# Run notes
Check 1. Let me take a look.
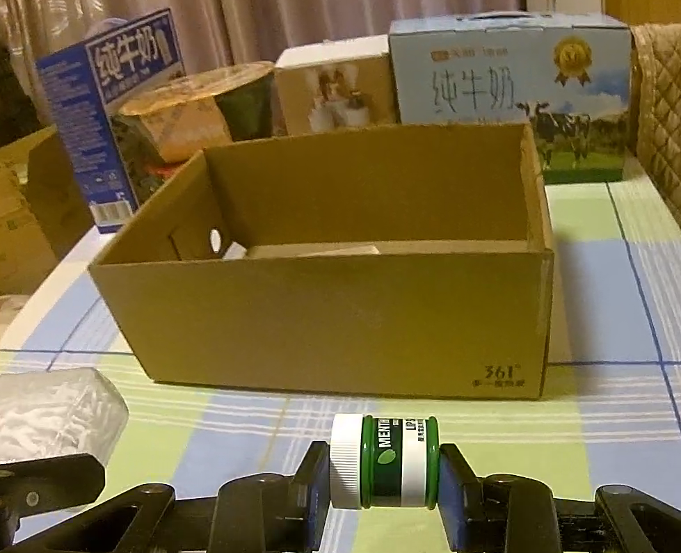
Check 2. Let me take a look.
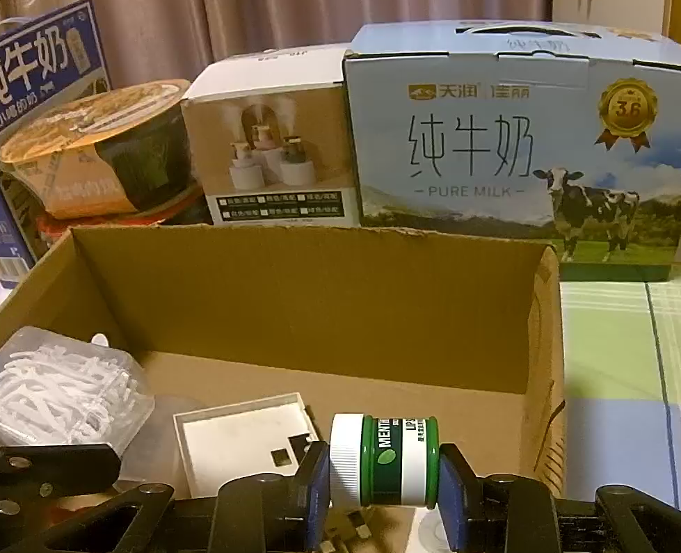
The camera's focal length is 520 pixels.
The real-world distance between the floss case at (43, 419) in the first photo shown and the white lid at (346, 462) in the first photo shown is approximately 0.14 metres.
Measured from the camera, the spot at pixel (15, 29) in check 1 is 1.59 metres away.
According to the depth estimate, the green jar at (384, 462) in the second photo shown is 0.13 metres from the camera.
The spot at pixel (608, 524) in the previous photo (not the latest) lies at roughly 0.07 metres from the camera.
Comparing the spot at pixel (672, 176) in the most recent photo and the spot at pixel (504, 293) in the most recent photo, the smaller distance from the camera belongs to the spot at pixel (504, 293) in the most recent photo.
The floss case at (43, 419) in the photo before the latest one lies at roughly 0.19 metres from the camera.
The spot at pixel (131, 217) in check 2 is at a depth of 0.44 metres.
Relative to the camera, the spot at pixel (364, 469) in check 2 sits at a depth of 0.13 metres.
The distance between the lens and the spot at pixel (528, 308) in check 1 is 0.30 metres.
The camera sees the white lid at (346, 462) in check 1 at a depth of 0.13 metres.
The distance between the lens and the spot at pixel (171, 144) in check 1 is 0.61 metres.
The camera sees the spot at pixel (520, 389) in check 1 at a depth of 0.35 metres.
